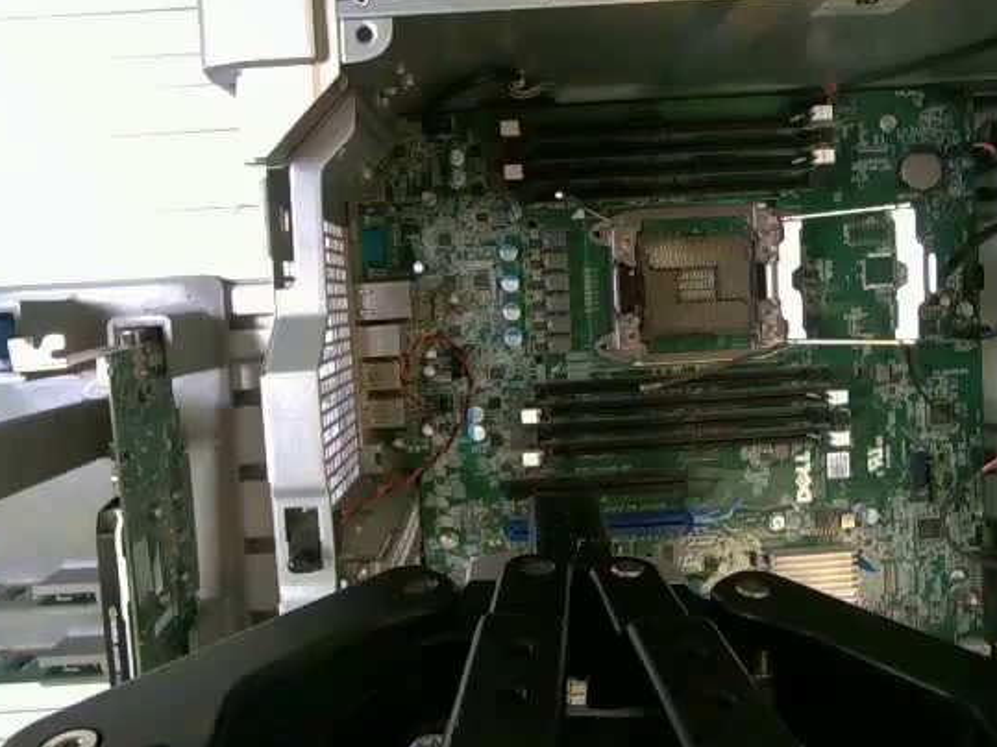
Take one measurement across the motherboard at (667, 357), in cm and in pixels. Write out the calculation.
Physical size ≈ 22.8 cm
Edges: (658, 102), (675, 564)
Apparent size = √((675 − 658)² + (564 − 102)²) = 462 px
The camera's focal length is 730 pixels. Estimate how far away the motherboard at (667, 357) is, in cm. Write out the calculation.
Depth = focal length × physical size ÷ apparent size = 730 × 22.8 ÷ 462 = 36.0 cm
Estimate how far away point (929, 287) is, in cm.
30.5
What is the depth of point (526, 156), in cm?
34.7
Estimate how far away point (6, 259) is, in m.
0.38
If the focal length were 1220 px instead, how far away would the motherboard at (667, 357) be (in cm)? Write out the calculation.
Depth = focal length × physical size ÷ apparent size = 1220 × 22.8 ÷ 462 = 60.2 cm
